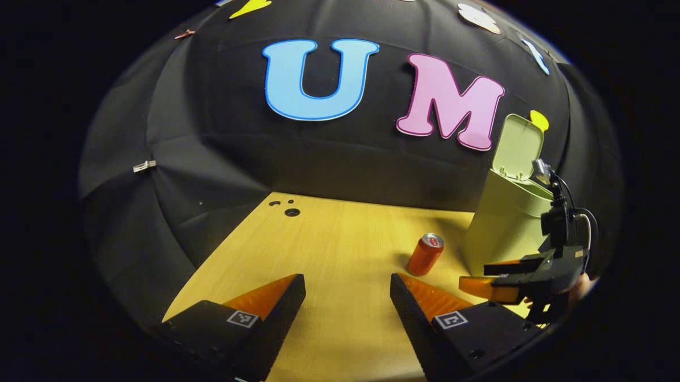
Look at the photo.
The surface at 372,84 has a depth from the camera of 16.7 inches.
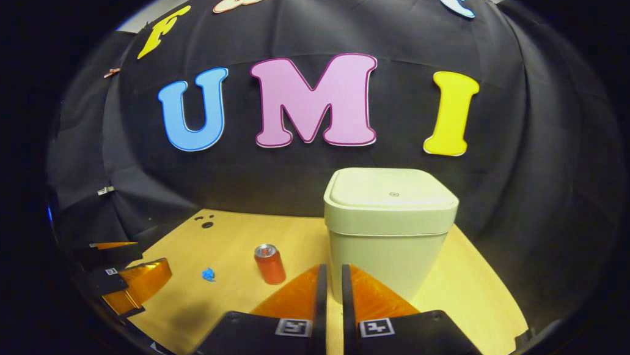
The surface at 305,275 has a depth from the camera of 4.8 inches.
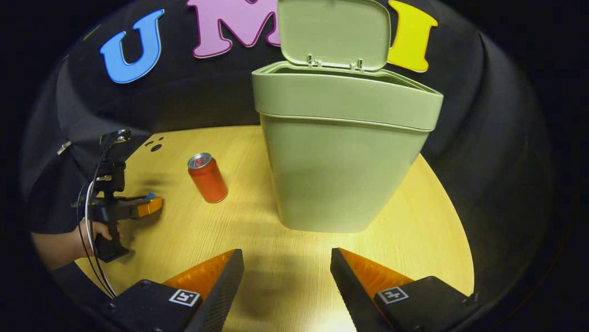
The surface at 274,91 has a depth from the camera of 5.5 inches.
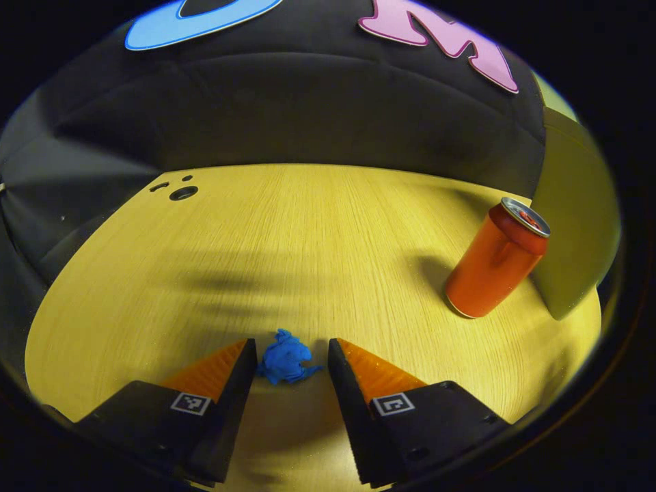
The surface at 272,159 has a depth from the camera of 15.1 inches.
